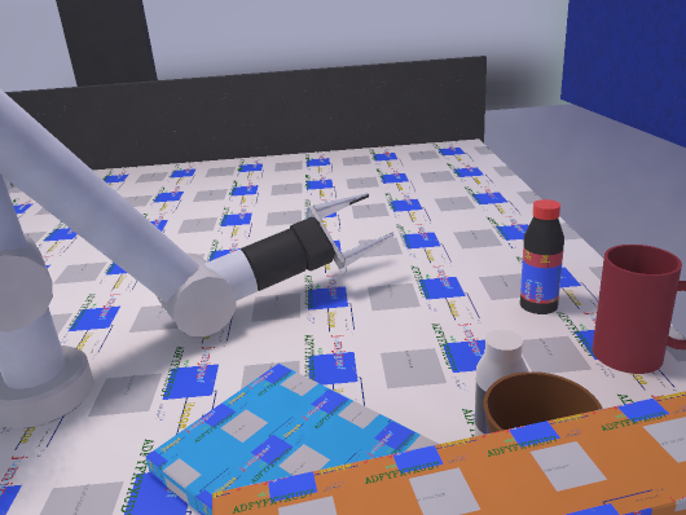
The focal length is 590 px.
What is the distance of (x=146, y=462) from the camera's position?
1.763ft

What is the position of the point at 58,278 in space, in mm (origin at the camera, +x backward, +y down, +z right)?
(-880, 31, -422)

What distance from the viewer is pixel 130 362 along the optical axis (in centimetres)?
67.6

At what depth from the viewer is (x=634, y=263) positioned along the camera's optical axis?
61.5 cm

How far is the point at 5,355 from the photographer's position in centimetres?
57.1

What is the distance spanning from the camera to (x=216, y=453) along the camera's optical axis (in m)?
0.52

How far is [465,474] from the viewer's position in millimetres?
265

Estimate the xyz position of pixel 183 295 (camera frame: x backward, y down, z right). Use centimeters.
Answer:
(-65.7, 4.2, -17.7)

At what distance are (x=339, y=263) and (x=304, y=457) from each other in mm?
293

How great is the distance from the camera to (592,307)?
71.4cm

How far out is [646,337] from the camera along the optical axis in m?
0.58

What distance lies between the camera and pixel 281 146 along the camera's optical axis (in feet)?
4.53

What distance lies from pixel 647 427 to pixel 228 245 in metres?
0.75

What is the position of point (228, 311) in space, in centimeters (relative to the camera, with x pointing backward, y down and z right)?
(-69.6, 6.2, -13.5)
